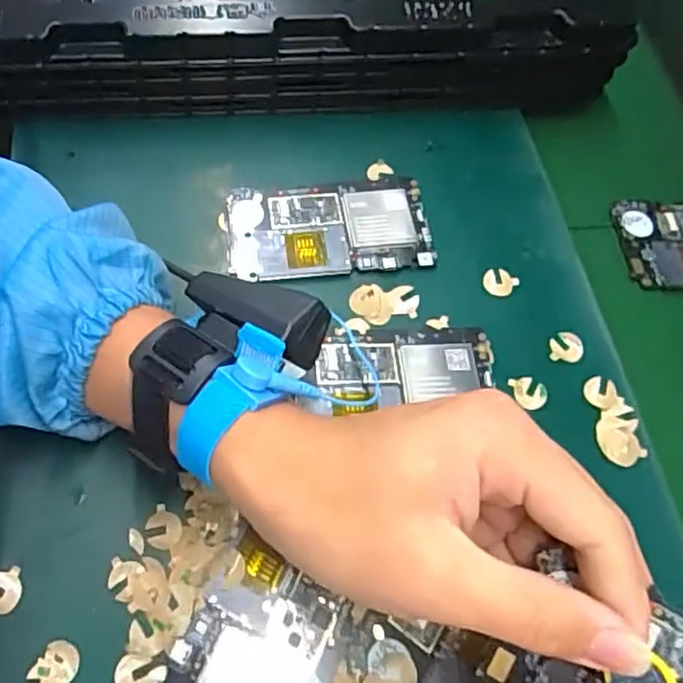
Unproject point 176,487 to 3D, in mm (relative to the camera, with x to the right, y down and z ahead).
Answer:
(-85, 73, 326)

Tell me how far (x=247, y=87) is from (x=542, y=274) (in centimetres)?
22.5

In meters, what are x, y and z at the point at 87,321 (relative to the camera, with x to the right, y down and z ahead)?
(-0.113, -0.008, 0.270)

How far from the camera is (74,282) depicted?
27.3cm

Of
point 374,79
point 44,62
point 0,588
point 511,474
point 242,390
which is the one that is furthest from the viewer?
point 374,79

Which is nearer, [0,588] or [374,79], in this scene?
[0,588]

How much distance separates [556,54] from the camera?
428 mm

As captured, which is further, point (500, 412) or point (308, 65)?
point (308, 65)

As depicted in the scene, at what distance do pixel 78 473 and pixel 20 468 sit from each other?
0.033m

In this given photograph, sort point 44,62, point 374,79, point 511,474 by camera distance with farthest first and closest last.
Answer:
point 374,79 > point 44,62 > point 511,474

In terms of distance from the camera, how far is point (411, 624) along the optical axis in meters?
0.319

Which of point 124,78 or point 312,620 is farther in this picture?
point 124,78

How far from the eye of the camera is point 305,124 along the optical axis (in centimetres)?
43.3

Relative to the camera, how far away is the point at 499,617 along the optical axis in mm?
215

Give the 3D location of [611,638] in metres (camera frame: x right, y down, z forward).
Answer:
(0.080, 0.089, 0.222)

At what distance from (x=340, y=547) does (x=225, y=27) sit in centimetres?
31.0

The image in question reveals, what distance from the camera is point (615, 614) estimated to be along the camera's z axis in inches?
8.82

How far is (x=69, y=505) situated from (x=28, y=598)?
0.043 metres

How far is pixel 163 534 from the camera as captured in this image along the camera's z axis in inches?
12.47

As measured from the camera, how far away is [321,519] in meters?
0.229

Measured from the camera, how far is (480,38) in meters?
0.406

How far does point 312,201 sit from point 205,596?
0.767 ft

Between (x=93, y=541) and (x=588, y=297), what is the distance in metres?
0.313
